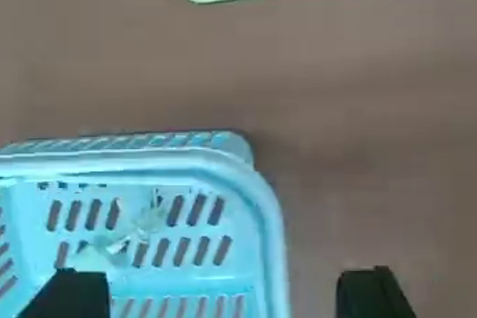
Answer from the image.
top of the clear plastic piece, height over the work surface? 0.8 inches
